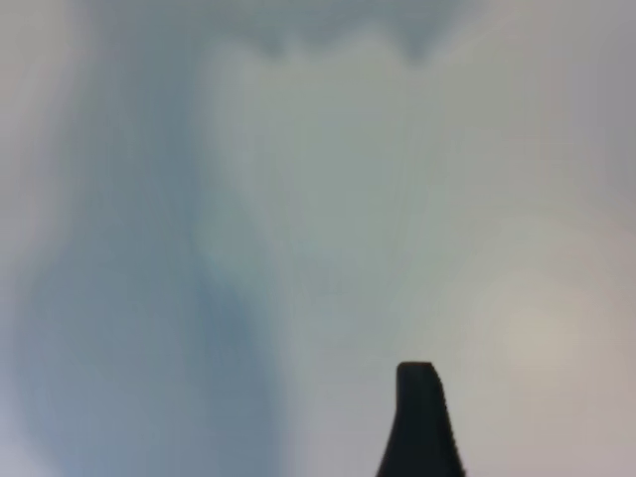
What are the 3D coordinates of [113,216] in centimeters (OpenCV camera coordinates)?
(-8.3, -0.4, 20.4)

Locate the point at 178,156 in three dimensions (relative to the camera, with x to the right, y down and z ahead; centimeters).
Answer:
(-5.5, -2.6, 19.5)

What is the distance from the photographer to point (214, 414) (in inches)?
8.88

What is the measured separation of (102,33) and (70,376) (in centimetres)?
14.6

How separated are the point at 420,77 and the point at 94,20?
11.5 cm

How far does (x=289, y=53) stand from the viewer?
0.181 meters

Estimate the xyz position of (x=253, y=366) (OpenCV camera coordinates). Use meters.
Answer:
(-0.030, 0.059, 0.217)

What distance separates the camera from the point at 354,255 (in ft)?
0.650

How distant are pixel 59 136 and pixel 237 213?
2.89 inches

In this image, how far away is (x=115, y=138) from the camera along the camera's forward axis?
19.6 cm

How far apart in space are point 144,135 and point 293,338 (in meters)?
0.097

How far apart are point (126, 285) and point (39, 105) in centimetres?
7.6

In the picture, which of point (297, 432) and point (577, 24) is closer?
point (577, 24)

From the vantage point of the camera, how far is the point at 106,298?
215mm

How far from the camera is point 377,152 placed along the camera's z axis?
187mm

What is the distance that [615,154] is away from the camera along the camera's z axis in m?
0.175

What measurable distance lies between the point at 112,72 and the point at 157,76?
0.017 metres

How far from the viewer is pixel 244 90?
18.6 cm

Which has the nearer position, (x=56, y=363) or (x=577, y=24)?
(x=577, y=24)

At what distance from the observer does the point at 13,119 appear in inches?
7.57
